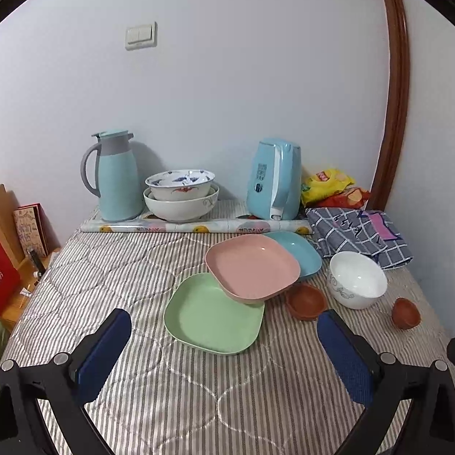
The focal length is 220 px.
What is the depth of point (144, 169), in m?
0.611
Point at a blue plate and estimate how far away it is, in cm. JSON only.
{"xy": [302, 249], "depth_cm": 46.0}
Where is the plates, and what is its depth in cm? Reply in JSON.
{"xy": [306, 302], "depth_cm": 35.2}
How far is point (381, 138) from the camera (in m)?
0.565
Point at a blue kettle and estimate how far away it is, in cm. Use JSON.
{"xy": [275, 178], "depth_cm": 48.6}
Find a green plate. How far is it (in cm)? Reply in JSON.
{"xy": [213, 315], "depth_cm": 34.0}
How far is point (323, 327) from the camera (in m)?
0.103
